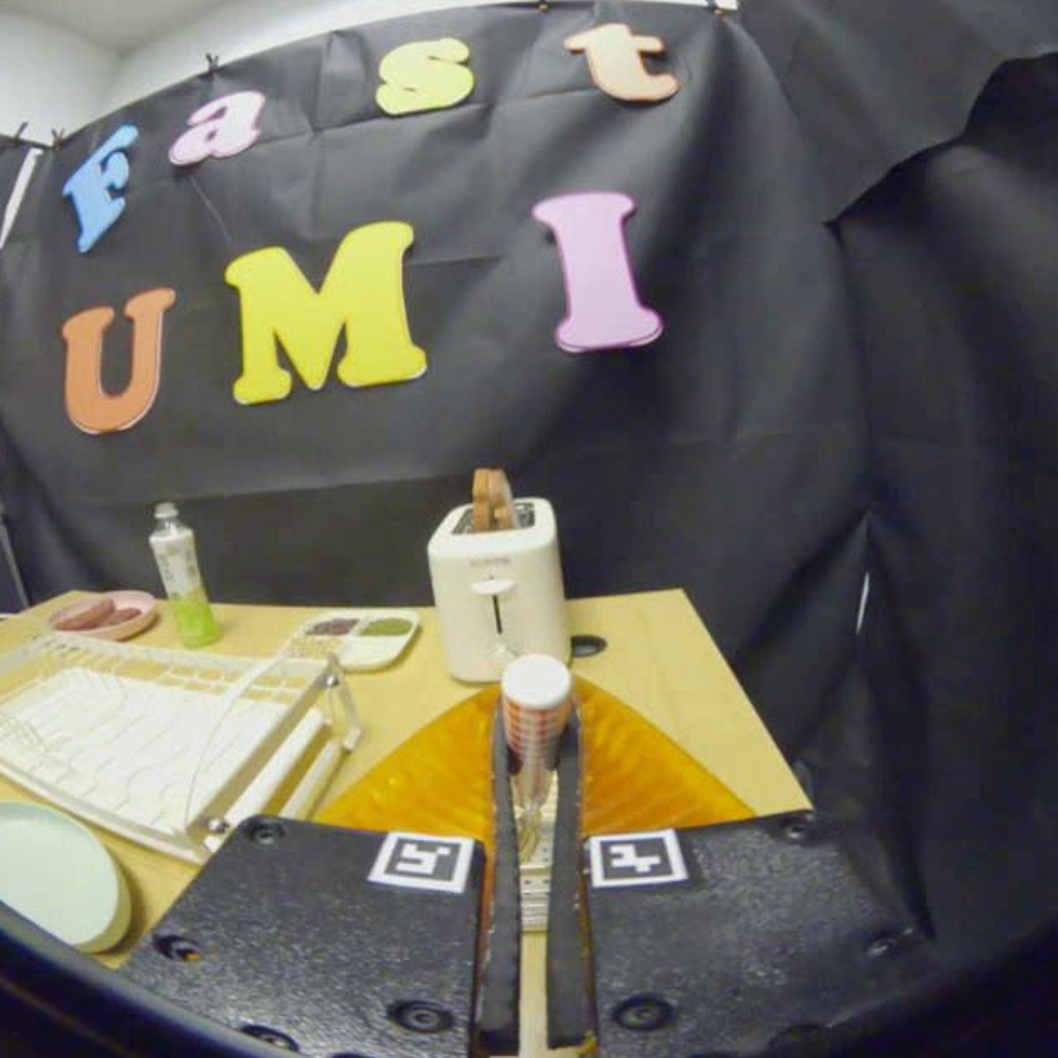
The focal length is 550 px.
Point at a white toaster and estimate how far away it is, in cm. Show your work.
Pixel: (495, 567)
Endpoints: (434, 599), (563, 582)
Size in the image = sqrt((563 - 434)**2 + (599 - 582)**2) = 130 px
Real size ~ 12.3 cm
Depth = focal length * real size / size in the image = 550 * 12.3 / 130 = 52.0 cm
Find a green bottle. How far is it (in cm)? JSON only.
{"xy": [172, 539], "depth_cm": 59.2}
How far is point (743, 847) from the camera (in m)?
0.058
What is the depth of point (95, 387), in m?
0.824
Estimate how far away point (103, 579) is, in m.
0.853
